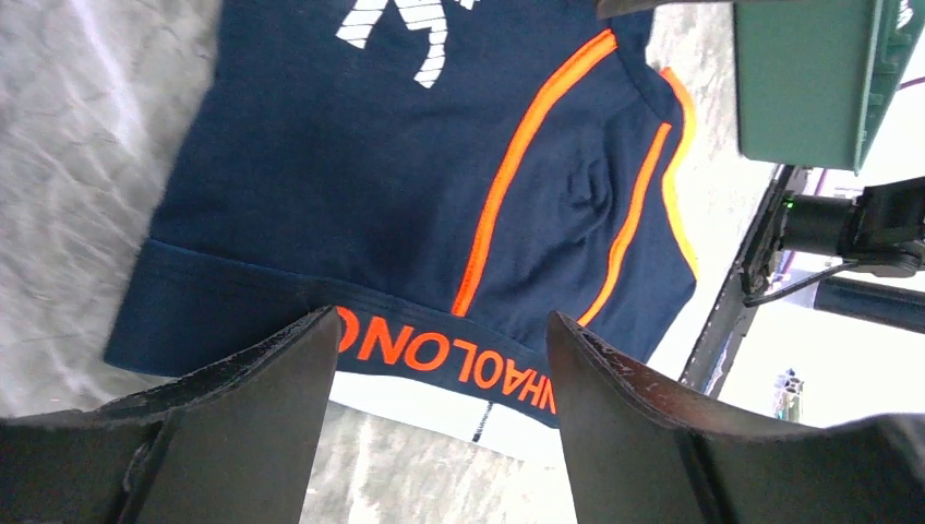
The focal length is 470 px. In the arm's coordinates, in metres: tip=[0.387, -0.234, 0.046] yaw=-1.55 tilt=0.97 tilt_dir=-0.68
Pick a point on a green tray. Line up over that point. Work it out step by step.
Green tray: pixel (824, 49)
Where the gripper would land: (395, 303)
Error right in the picture ≈ 0.316 m
Error up in the picture ≈ 0.127 m
Picture right, in the arm's axes = (cos(yaw), sin(yaw)) = (cos(-1.55), sin(-1.55)) = (0.021, -1.000)
Picture up, in the arm's axes = (-sin(yaw), cos(yaw)) = (1.000, 0.021)
Move = error right · picture right + error up · picture up = 0.316 · (0.021, -1.000) + 0.127 · (1.000, 0.021) = (0.134, -0.313) m
Goal = tip + move = (0.387, -0.234) + (0.134, -0.313) = (0.521, -0.547) m
Length of the move = √(0.134² + (-0.313)²) = 0.340 m
Lined up before the move (within 0.02 m)? 0.340 ≥ 0.02, so no
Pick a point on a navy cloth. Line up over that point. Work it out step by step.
Navy cloth: pixel (345, 147)
Where the gripper would land: (395, 303)
Error right in the picture ≈ -0.018 m
Error up in the picture ≈ 0.052 m
Picture right, in the arm's axes = (cos(yaw), sin(yaw)) = (cos(-1.55), sin(-1.55)) = (0.021, -1.000)
Picture up, in the arm's axes = (-sin(yaw), cos(yaw)) = (1.000, 0.021)
Move = error right · picture right + error up · picture up = -0.018 · (0.021, -1.000) + 0.052 · (1.000, 0.021) = (0.052, 0.019) m
Goal = tip + move = (0.387, -0.234) + (0.052, 0.019) = (0.439, -0.215) m
Length of the move = √(0.052² + 0.019²) = 0.055 m
Lined up before the move (within 0.02 m)? 0.055 ≥ 0.02, so no
